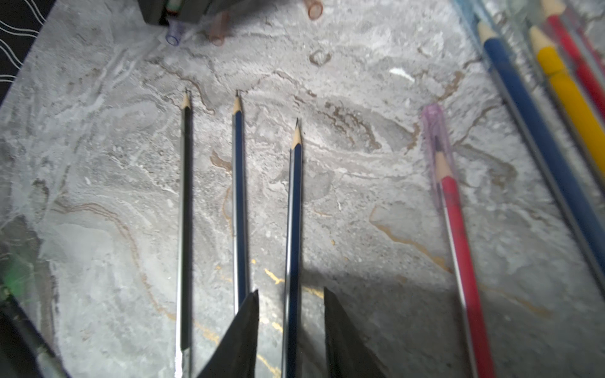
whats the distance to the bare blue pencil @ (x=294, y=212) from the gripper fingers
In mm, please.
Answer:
42 millimetres.
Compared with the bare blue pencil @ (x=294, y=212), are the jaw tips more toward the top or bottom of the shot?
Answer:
Bottom.
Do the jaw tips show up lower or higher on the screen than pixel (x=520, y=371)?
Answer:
Higher.
